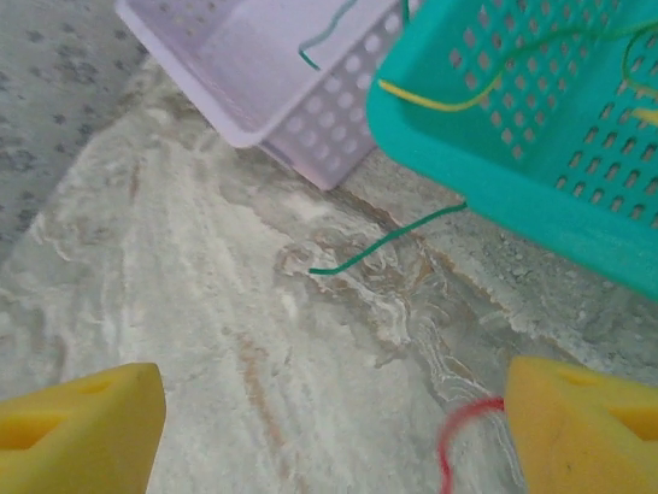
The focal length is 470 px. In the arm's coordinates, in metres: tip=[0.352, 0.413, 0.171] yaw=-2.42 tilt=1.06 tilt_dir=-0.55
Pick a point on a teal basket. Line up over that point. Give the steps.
Teal basket: at (553, 159)
Where the gripper would land: (494, 435)
Error right in the picture ≈ 0.056 m
Error up in the picture ≈ 0.123 m
Picture right, in the arm's axes = (cos(yaw), sin(yaw)) = (cos(-2.42), sin(-2.42)) = (-0.751, -0.661)
Picture up, in the arm's axes = (-sin(yaw), cos(yaw)) = (0.661, -0.751)
Move = error right * picture right + error up * picture up = 0.056 * (-0.751, -0.661) + 0.123 * (0.661, -0.751) = (0.039, -0.129) m
Target = tip + move = (0.352, 0.413) + (0.039, -0.129) = (0.391, 0.284) m
Distance to move = sqrt(0.039^2 + (-0.129)^2) = 0.135 m
Lined up before moving (within 0.02 m)? 0.135 >= 0.02, so no
